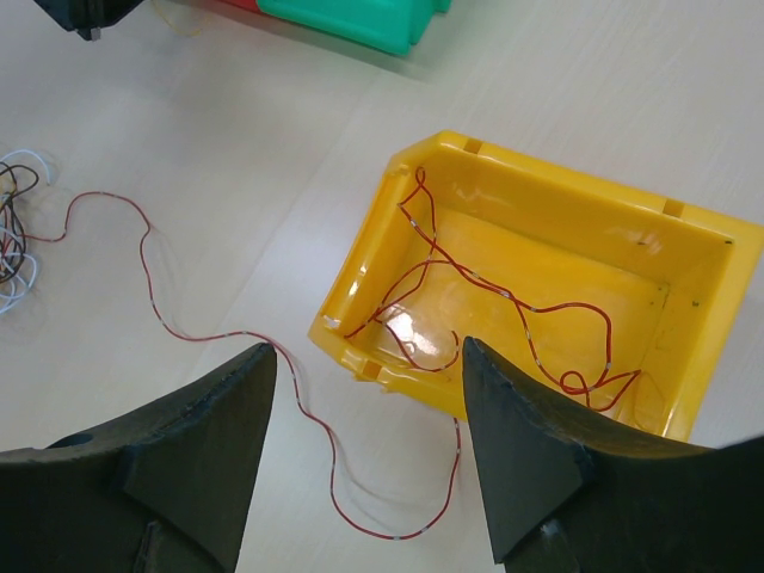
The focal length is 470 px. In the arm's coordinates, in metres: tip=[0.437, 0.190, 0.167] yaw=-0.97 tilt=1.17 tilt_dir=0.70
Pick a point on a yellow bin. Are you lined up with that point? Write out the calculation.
Yellow bin: pixel (547, 233)
Where the gripper would land if lowered vertically: (405, 371)
Error right in the image ≈ 0.071 m
Error up in the image ≈ 0.080 m
Image right, in the arm's axes = (cos(yaw), sin(yaw)) = (cos(-0.97), sin(-0.97)) = (0.565, -0.825)
Image up, in the arm's axes = (-sin(yaw), cos(yaw)) = (0.825, 0.565)
Move = error right · image right + error up · image up = 0.071 · (0.565, -0.825) + 0.080 · (0.825, 0.565) = (0.106, -0.013) m
New position = tip + move = (0.437, 0.190) + (0.106, -0.013) = (0.543, 0.177) m
Distance to move = √(0.106² + (-0.013)²) = 0.107 m
Lined up (within 0.02 m)? 0.107 ≥ 0.02, so no
